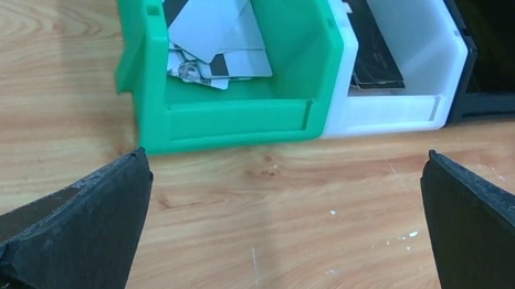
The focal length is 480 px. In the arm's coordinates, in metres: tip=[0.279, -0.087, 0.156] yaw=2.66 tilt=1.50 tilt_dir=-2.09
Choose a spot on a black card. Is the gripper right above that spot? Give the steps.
Black card: at (377, 74)
Going straight down, the gripper lands at: (168, 274)
Gap right in the picture ≈ 0.140 m
Gap up in the picture ≈ 0.170 m
Picture right, in the arm's axes = (cos(yaw), sin(yaw)) = (cos(2.66), sin(2.66)) = (-0.886, 0.463)
Picture up, in the arm's axes = (-sin(yaw), cos(yaw)) = (-0.463, -0.886)
Move = gap right × picture right + gap up × picture up = 0.140 × (-0.886, 0.463) + 0.170 × (-0.463, -0.886) = (-0.203, -0.086) m
Goal = tip + move = (0.279, -0.087) + (-0.203, -0.086) = (0.076, -0.173) m
Length of the move = √((-0.203)² + (-0.086)²) = 0.220 m
Lined up (within 0.02 m)? 0.220 ≥ 0.02, so no
